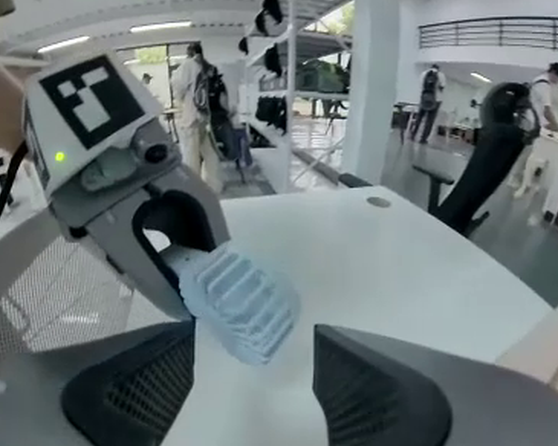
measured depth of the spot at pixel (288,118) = 4.9ft
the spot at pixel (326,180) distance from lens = 7.6ft
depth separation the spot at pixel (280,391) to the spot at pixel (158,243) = 0.6ft
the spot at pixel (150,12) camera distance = 9.1ft
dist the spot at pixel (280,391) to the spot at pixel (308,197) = 1.3ft
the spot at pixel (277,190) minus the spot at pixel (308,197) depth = 5.6ft
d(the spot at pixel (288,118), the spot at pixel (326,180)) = 3.2ft
